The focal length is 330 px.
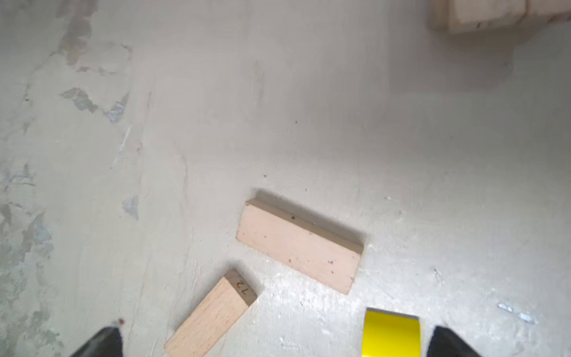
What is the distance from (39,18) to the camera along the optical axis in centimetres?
27.2

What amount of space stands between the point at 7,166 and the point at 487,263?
388 millimetres

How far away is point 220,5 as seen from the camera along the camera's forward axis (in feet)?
0.704

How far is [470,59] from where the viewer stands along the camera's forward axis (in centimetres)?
17.1

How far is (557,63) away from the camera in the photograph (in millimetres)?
159

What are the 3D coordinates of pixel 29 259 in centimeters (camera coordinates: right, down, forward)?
(-23.6, 6.9, 30.2)

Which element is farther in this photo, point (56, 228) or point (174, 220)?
point (56, 228)

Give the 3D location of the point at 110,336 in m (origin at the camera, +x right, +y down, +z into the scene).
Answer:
(-0.047, 0.040, 0.090)

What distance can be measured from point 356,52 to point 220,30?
0.092m

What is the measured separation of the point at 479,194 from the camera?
177mm

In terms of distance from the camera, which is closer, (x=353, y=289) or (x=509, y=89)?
(x=509, y=89)

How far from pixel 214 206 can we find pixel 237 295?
57 millimetres

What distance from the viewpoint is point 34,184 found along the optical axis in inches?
11.48

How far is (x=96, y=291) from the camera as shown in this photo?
0.277m

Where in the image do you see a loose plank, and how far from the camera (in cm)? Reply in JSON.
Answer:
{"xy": [299, 246], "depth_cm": 19.8}

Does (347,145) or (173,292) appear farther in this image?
(173,292)

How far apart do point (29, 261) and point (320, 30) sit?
0.317 m

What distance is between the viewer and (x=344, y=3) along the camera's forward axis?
0.189 metres
